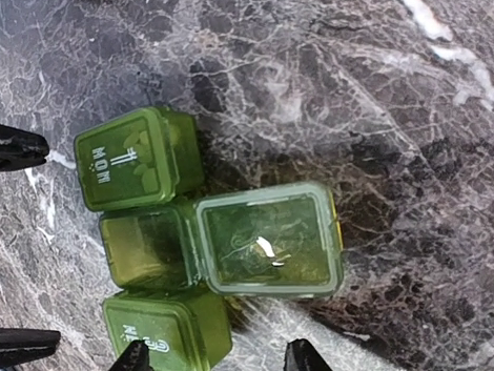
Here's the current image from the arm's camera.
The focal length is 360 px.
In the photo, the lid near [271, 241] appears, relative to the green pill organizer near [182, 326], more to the right.
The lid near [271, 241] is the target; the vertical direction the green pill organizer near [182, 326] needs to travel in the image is up.
